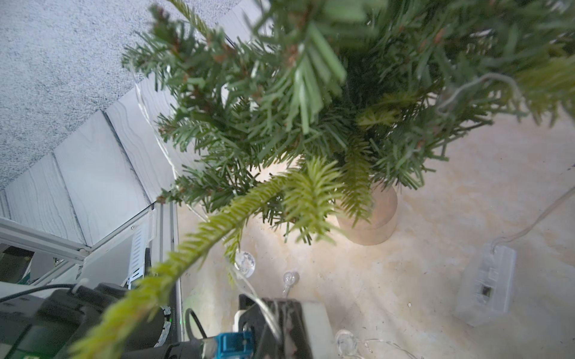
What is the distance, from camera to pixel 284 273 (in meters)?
0.30

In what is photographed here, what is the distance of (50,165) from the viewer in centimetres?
38.2

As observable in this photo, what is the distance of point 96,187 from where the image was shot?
17.18 inches

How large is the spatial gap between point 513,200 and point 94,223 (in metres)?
0.77

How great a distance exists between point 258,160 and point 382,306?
0.740 feet

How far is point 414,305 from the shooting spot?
0.725 ft

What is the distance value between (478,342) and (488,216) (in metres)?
0.13

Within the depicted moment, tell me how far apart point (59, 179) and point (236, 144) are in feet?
1.71

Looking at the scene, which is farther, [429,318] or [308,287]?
[308,287]

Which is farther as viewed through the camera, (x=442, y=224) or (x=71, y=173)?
(x=71, y=173)

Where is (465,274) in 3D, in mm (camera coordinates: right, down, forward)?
(193, 82, 213)

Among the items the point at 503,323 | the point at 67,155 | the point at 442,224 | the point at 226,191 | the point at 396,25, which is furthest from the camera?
the point at 67,155

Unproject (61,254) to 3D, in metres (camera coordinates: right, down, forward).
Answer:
(-0.514, 0.136, 0.463)

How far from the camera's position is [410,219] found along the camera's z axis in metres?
0.27

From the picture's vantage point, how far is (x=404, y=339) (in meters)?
0.21

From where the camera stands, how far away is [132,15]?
0.999 ft

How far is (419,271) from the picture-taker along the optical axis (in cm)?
23.4

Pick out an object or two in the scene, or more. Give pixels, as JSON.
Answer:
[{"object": "string light", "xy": [245, 262]}]
